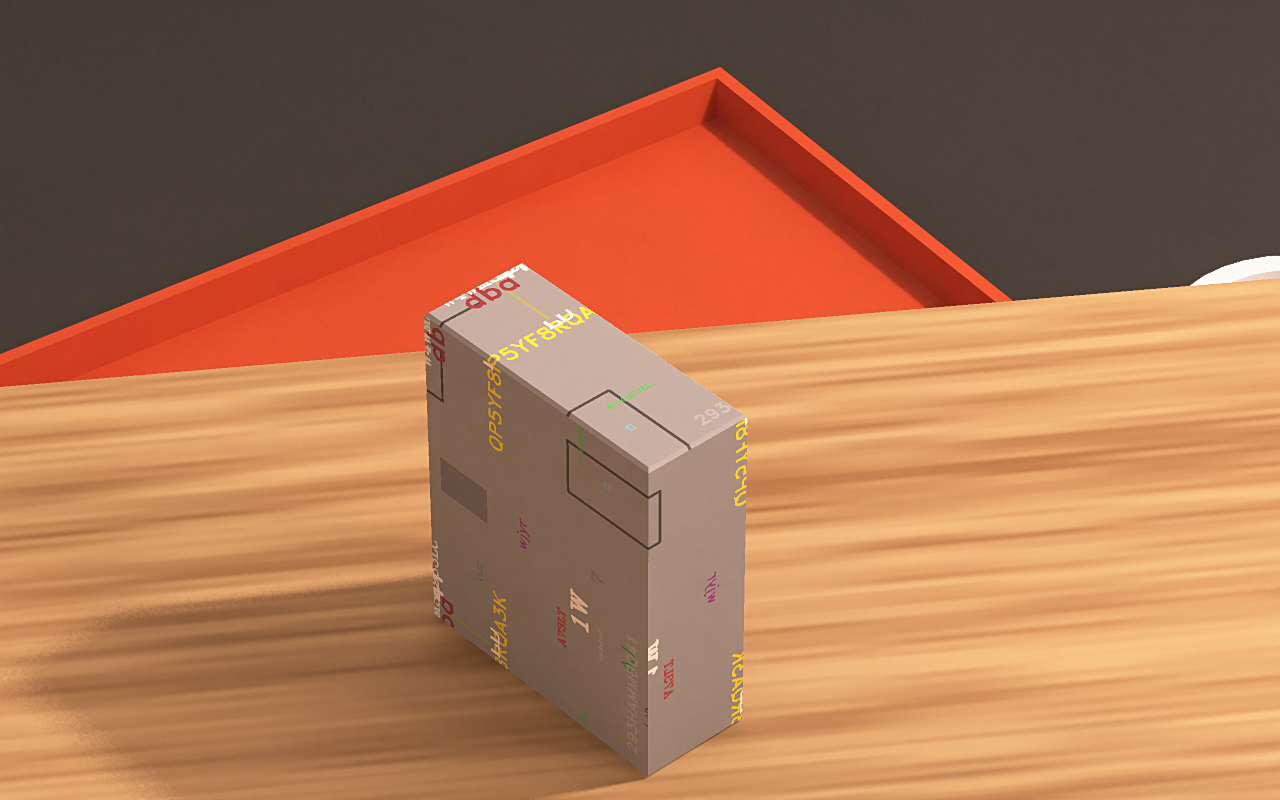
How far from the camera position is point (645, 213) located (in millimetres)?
1628

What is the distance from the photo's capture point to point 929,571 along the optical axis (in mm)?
1110

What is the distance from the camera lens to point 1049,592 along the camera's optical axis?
1.105 m

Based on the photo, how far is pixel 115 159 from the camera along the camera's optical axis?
165.8 centimetres

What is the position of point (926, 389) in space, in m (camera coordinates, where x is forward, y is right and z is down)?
(1.164, 0.070, -0.003)

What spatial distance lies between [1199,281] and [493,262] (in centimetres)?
23.6

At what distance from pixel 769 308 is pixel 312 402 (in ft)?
1.460

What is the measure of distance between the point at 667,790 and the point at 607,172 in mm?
617

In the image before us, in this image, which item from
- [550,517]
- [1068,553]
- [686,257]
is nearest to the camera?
[550,517]

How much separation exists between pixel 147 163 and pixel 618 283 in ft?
0.588

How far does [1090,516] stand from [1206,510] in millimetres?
28

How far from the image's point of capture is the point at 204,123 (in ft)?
5.496

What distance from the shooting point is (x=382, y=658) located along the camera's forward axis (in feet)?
3.565

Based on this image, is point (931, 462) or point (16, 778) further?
point (931, 462)

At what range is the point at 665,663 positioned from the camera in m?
1.039

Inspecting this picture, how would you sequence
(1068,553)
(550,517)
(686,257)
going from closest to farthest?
(550,517) → (1068,553) → (686,257)

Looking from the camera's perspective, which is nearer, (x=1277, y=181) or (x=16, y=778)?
(x=16, y=778)

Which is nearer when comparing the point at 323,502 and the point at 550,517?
the point at 550,517

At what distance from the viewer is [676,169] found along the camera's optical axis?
164.8cm

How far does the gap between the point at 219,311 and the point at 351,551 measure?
0.474 meters

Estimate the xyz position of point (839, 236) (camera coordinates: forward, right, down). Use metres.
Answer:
(1.618, 0.068, -0.055)

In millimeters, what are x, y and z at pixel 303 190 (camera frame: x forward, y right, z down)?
(1644, -116, -72)

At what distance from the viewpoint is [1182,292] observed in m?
1.194
